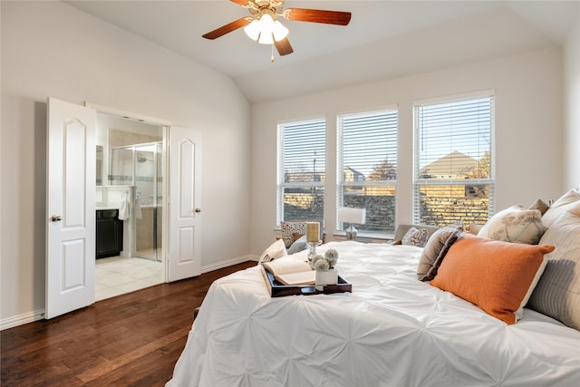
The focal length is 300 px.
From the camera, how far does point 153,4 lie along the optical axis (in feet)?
10.7

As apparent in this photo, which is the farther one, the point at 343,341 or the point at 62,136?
the point at 62,136

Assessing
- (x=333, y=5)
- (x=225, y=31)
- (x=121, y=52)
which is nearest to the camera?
(x=225, y=31)

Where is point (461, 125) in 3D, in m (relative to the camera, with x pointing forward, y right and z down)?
(3.90, 2.22, -0.88)

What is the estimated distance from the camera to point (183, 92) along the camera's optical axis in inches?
176

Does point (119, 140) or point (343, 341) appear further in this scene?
point (119, 140)

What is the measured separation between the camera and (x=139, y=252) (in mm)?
5895

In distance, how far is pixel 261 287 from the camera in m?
1.64

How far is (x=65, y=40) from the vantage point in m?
3.20

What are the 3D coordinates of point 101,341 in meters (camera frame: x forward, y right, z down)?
(2.52, -1.58, 1.23)

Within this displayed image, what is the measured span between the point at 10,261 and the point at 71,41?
7.64 feet

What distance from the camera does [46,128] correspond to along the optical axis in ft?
9.80

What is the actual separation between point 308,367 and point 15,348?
2542 mm

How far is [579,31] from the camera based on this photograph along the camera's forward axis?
2.62 meters

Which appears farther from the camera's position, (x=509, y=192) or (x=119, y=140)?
(x=119, y=140)

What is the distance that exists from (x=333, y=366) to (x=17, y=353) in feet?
8.43

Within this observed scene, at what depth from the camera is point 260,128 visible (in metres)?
5.61

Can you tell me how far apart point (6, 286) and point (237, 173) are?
3.35 m

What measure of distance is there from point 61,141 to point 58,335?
1818 mm

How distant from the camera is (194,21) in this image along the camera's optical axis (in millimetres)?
3537

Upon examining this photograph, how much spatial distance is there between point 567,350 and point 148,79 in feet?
15.1

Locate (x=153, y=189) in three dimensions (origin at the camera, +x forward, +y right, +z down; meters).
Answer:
(5.94, -2.68, -0.07)

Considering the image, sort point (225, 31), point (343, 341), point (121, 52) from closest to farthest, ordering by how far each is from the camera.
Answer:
point (343, 341) < point (225, 31) < point (121, 52)
